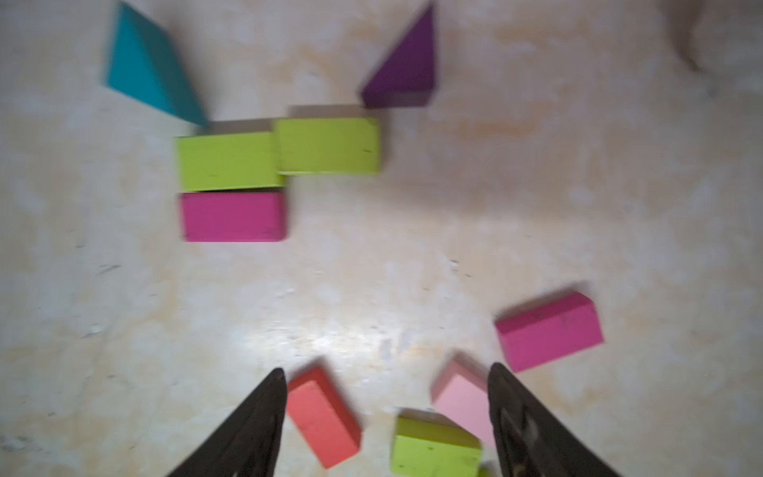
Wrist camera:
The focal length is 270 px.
Still short of the purple triangle at pixel [404, 66] after the jaws advance 0.16 m straight ahead? Yes or no?
No.

To get the teal triangle at pixel [148, 66] straight ahead of the gripper, up or down in its camera view?
Go up.

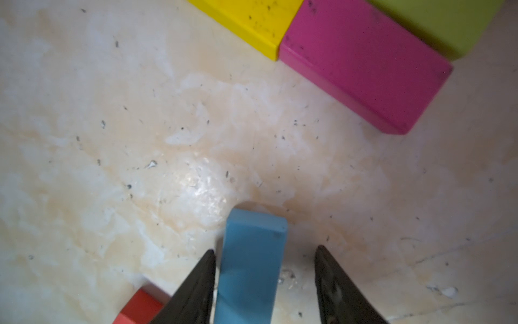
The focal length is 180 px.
To get the pink block at pixel [364, 64] straight ahead of the gripper, up or down in its camera view?
Go up.

